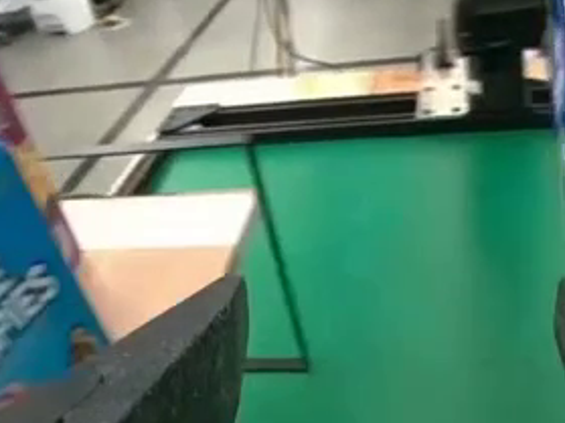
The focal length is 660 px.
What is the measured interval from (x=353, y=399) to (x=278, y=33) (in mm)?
1019

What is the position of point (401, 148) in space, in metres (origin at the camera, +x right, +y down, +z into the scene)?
(0.122, -0.064, 0.655)

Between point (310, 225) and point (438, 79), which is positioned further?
point (438, 79)

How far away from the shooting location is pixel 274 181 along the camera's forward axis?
0.654 m

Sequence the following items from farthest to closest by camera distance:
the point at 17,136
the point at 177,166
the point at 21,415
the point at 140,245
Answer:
the point at 177,166, the point at 140,245, the point at 17,136, the point at 21,415

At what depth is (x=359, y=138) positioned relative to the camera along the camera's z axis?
0.687m

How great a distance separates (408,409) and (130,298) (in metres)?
0.193

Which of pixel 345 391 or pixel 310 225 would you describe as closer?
pixel 345 391

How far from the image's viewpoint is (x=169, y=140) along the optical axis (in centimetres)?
74.7

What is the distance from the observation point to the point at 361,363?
44.4 cm

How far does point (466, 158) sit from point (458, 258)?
0.145m

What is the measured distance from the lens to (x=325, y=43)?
3087 millimetres

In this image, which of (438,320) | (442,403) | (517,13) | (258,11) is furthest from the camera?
(258,11)

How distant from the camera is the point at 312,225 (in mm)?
584

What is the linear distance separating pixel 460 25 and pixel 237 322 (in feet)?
1.863

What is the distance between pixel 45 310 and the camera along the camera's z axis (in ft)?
0.637

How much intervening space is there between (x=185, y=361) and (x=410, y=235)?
0.478m

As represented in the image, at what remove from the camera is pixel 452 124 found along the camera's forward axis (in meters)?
0.659

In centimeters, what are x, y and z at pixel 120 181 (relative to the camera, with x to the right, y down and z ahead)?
(-16.5, -3.2, 69.4)

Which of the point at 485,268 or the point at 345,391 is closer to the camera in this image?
the point at 345,391

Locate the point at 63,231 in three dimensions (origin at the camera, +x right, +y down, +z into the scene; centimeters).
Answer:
(-10.6, 1.0, 33.4)

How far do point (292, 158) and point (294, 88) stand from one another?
0.155 meters

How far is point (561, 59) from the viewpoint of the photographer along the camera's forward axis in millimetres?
238
